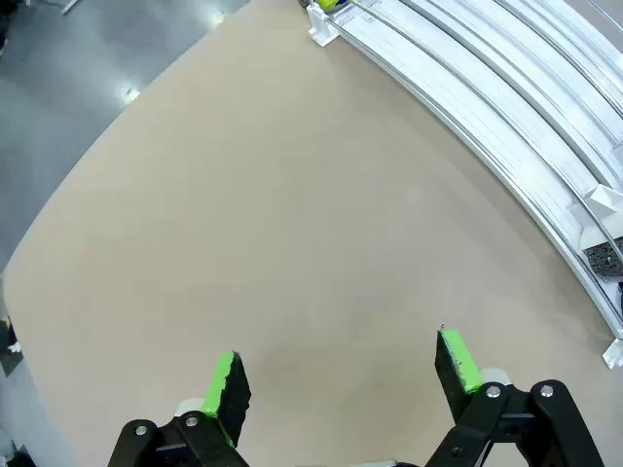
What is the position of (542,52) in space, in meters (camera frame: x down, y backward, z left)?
(-0.162, -0.229, -0.202)

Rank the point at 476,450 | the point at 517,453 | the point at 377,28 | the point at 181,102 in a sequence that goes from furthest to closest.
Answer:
the point at 181,102 → the point at 377,28 → the point at 517,453 → the point at 476,450

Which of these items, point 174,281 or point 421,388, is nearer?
point 421,388

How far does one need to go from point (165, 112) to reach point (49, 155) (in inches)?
71.82

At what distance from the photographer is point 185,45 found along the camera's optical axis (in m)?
1.421

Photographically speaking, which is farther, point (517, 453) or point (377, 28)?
point (377, 28)

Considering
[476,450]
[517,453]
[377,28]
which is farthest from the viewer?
[377,28]

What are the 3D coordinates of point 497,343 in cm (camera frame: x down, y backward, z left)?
(7.5, -21.7, -13.2)

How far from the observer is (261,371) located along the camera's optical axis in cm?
24.9

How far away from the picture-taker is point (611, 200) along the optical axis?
173 millimetres

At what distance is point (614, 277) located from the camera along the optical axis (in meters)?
0.193

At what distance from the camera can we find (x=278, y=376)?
246 millimetres

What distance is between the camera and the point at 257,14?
29.4cm

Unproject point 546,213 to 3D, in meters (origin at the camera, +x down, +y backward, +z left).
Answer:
(-0.017, -0.214, -0.169)

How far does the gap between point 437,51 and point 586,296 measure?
8.91 inches

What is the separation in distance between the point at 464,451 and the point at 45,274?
0.410 meters

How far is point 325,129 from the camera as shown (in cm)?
26.3

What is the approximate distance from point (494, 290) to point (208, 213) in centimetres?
22.4

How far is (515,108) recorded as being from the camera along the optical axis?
229 mm

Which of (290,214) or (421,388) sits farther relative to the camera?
(290,214)

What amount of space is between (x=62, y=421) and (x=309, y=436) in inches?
11.34

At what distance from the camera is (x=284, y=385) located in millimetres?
244

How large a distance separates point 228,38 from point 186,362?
0.296 m
